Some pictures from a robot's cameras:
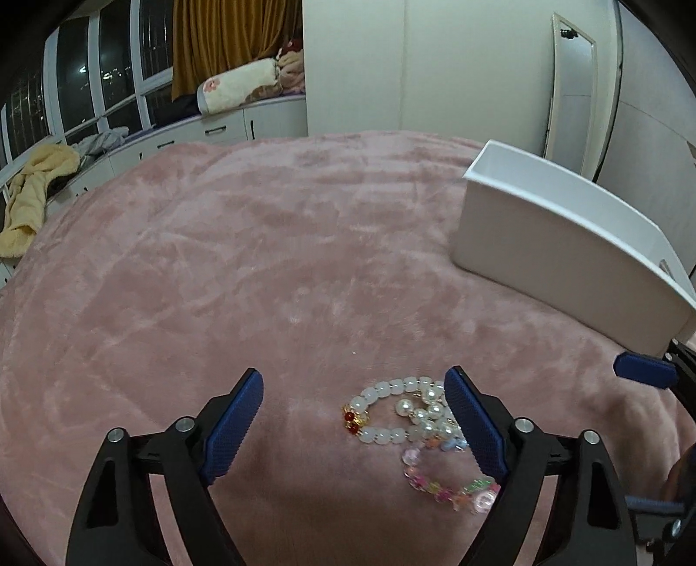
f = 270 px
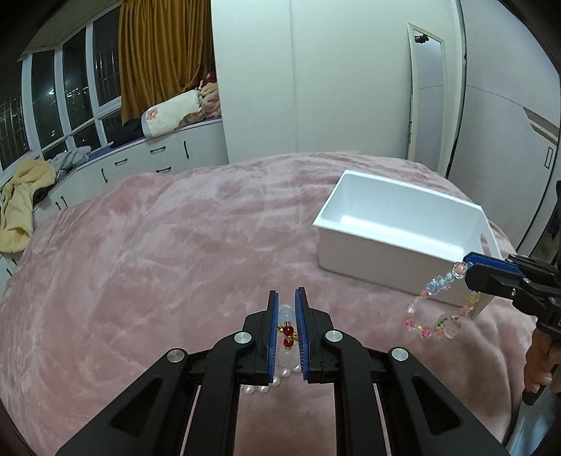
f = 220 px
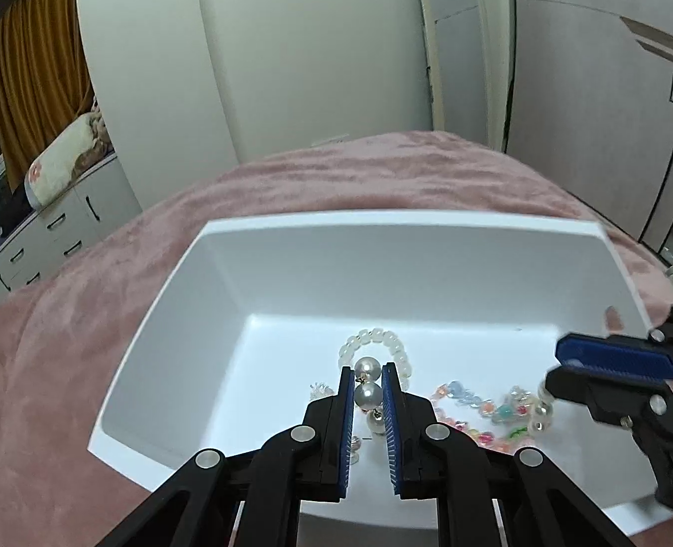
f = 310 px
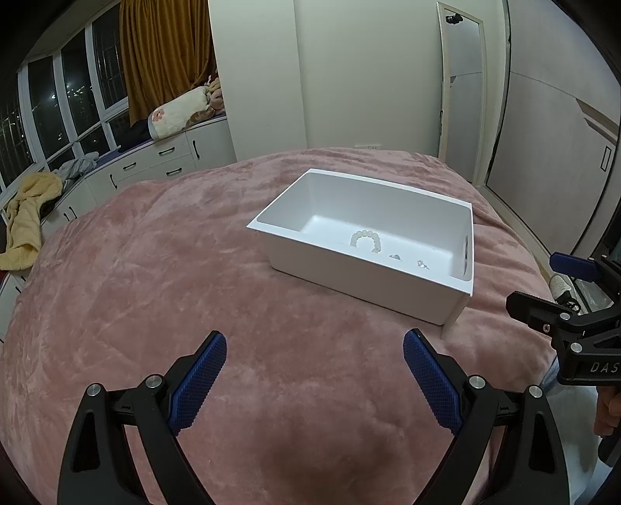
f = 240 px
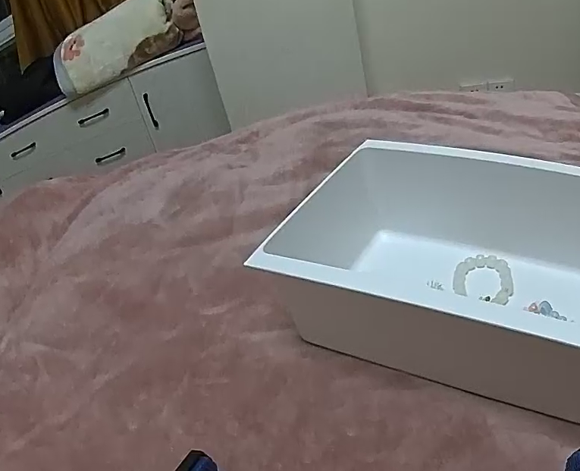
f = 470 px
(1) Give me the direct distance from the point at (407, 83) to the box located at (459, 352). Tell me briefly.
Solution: ~1157 millimeters
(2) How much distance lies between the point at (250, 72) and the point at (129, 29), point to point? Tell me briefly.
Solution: Close to 545 millimeters.
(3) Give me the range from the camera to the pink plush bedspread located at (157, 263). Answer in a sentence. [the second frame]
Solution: The pink plush bedspread located at (157, 263) sits about 329 millimeters away.
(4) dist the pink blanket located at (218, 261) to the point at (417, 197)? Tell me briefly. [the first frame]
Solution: Just about 250 millimeters.
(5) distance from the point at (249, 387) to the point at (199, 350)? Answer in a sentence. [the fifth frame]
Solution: My estimate is 69 millimeters.
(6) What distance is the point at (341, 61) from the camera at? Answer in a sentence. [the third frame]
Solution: The point at (341, 61) sits about 938 millimeters away.
